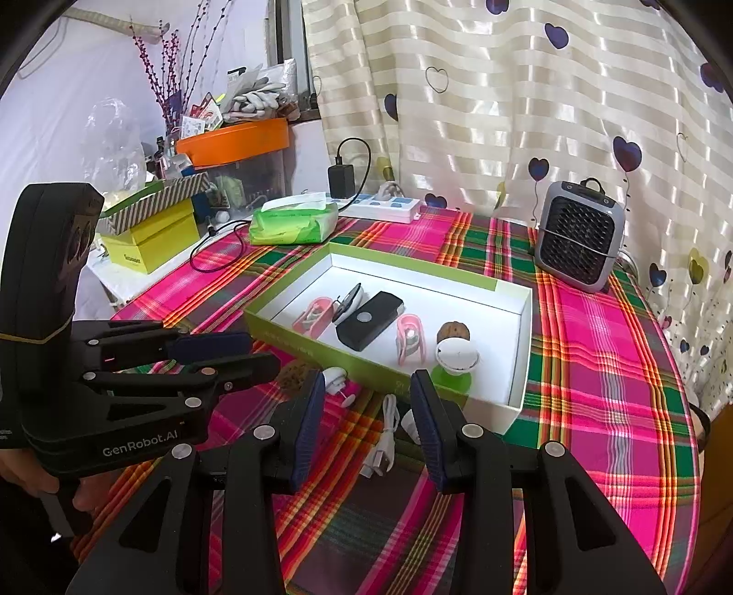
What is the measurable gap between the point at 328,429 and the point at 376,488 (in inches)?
2.22

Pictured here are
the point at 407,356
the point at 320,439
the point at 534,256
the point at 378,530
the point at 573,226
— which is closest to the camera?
the point at 378,530

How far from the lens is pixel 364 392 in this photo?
0.21 metres

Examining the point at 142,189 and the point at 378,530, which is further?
the point at 142,189

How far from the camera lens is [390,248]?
15.84 inches

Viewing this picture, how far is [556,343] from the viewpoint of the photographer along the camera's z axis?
23.5 cm

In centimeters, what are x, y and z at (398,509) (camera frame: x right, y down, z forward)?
(2.0, 12.4, 13.9)

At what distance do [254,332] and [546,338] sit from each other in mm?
291

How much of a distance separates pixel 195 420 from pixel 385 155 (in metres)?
0.56

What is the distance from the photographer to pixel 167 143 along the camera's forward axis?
56.3 centimetres

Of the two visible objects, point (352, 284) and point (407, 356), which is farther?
point (352, 284)

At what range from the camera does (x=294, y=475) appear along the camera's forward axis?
0.07 meters

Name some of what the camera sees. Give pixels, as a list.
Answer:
- green box [517,366]

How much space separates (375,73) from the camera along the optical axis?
1.344 feet

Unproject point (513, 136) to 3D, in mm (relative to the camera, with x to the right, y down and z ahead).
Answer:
(259, -297, 375)

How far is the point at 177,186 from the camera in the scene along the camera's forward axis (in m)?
0.40

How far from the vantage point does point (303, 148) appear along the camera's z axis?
1.984 ft

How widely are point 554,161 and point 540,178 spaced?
0.04 m
